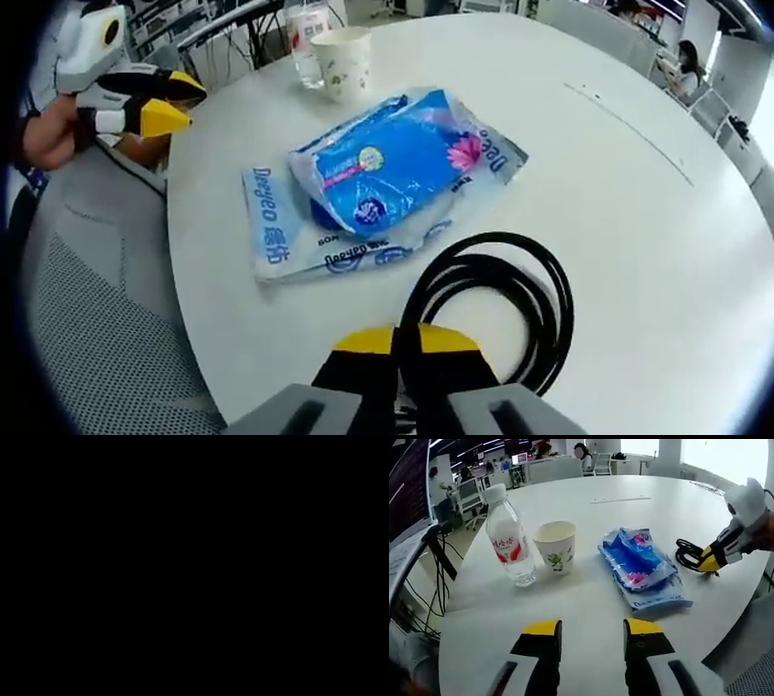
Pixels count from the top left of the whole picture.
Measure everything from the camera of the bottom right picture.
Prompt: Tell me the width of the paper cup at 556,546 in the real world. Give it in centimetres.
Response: 6.3 centimetres

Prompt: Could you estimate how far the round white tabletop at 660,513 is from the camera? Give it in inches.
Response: 19.4 inches

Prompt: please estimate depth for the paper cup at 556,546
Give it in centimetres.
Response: 22.5 centimetres

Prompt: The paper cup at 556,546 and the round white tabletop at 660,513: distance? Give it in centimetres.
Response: 42.5 centimetres

